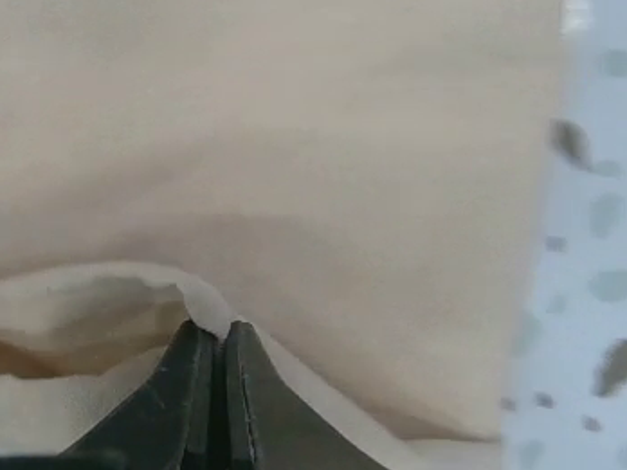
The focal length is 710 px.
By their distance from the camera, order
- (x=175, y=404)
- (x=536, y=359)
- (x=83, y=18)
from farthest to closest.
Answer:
(x=536, y=359) → (x=83, y=18) → (x=175, y=404)

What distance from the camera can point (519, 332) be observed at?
0.23 m

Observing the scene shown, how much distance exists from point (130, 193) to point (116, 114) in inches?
0.84

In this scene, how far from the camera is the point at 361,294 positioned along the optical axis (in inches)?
8.03

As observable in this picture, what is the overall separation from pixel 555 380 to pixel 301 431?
17.4cm

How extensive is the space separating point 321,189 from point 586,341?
106 millimetres

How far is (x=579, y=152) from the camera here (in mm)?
217

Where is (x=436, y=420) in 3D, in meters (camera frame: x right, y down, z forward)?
(0.037, 0.056, 0.217)

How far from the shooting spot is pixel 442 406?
0.710ft

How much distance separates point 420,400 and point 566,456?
7.1 cm

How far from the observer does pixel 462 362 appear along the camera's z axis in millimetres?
215

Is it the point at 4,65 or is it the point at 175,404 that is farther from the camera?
the point at 4,65

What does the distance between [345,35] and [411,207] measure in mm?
50

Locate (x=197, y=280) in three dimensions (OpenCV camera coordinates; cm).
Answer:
(-3.2, 1.2, 19.0)

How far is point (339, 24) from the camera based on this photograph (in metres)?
0.19

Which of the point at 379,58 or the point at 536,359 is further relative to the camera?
the point at 536,359

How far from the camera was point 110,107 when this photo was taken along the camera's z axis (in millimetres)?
182

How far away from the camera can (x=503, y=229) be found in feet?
0.68

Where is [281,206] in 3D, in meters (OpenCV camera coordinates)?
(-0.009, -0.008, 0.194)

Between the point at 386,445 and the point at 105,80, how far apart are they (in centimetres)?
12.9

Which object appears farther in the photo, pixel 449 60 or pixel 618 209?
pixel 618 209

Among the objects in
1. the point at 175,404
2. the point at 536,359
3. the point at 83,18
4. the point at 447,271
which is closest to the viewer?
the point at 175,404

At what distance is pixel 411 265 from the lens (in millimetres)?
204
